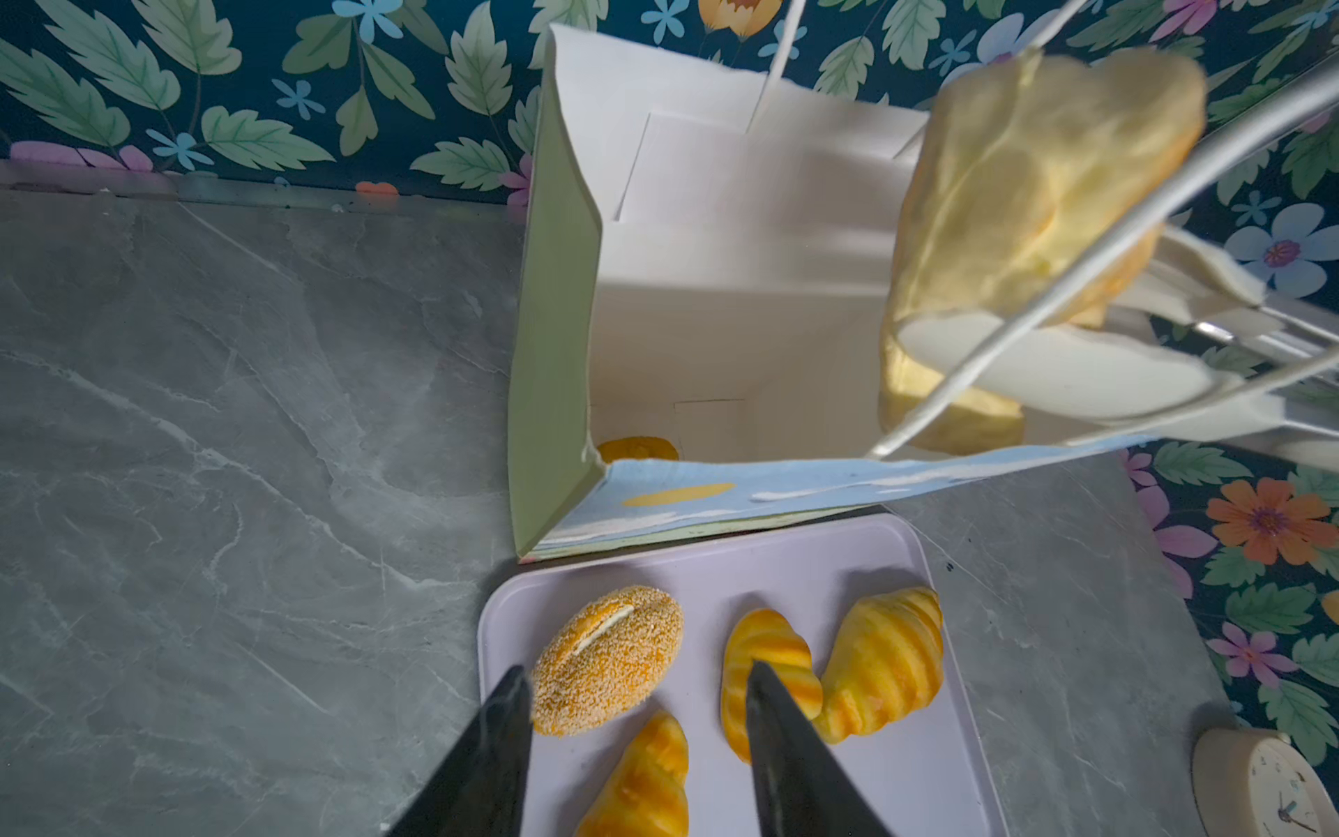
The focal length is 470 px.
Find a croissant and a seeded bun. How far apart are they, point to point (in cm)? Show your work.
Croissant: at (886, 667), depth ≈ 34.3 cm
Seeded bun: at (602, 667), depth ≈ 27.7 cm
Offset across the image ≈ 20.5 cm
Depth offset = 34.3 − 27.7 = 6.6 cm
Distance = √(offset across the image² + depth offset²) = √(20.5² + 6.6²) = 21.5 cm
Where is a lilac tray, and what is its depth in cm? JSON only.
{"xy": [802, 570], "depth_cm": 39.2}
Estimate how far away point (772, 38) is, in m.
0.346
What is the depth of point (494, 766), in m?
0.070
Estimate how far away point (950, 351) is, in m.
0.123
